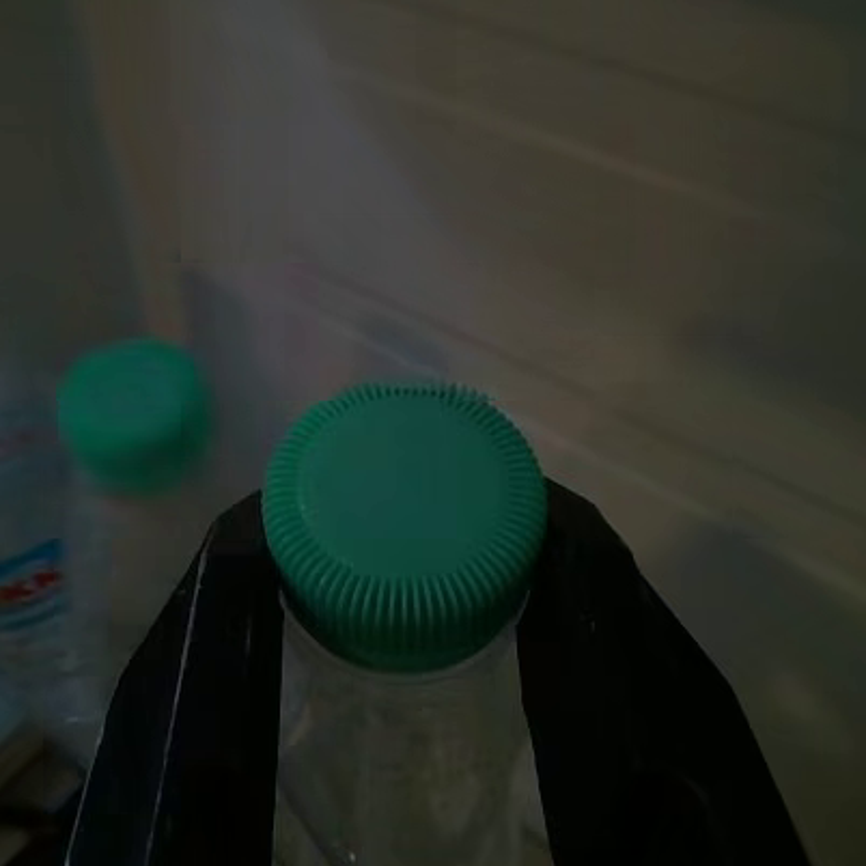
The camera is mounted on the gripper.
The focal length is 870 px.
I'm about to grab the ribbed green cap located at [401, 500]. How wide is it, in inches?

1.1 in

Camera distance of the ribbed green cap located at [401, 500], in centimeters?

8.6 cm

